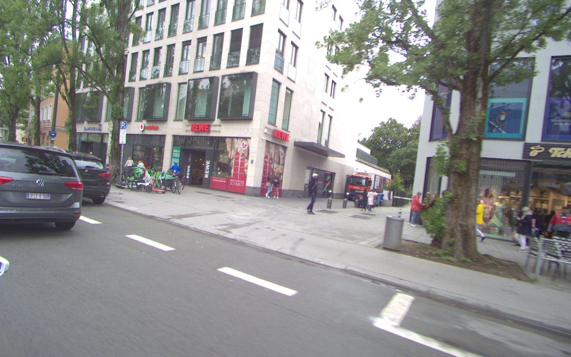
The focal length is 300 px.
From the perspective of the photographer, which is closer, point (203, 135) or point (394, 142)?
point (203, 135)

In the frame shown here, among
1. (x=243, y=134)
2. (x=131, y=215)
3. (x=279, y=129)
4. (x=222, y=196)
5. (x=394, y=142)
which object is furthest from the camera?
(x=394, y=142)

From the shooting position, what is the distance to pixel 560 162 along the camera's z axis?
12.1 metres

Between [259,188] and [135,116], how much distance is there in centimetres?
1612

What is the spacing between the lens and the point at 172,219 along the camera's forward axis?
8927 millimetres

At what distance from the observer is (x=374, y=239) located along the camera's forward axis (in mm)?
9288

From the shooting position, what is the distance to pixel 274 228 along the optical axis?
9270mm

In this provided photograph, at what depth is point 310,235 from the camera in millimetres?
8636

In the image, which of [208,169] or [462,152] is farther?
[208,169]

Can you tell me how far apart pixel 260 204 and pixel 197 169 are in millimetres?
13874

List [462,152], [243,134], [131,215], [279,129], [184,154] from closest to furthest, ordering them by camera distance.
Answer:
1. [462,152]
2. [131,215]
3. [243,134]
4. [279,129]
5. [184,154]

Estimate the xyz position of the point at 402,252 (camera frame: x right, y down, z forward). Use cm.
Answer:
(311, 190, 783)

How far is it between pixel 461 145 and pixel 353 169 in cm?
3057

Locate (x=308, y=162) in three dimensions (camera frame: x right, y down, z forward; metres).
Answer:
(2.14, -1.37, 27.16)

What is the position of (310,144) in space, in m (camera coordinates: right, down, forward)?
(2.04, -2.60, 23.77)

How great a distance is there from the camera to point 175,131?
25154mm

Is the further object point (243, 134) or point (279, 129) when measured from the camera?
point (279, 129)

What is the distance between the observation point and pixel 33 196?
4896 mm

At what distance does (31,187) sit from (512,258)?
1180 centimetres

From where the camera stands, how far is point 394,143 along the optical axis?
234 ft

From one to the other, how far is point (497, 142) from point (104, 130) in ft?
112

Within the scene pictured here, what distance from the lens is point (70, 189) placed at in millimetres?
5324

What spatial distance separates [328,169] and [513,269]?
24.1 metres
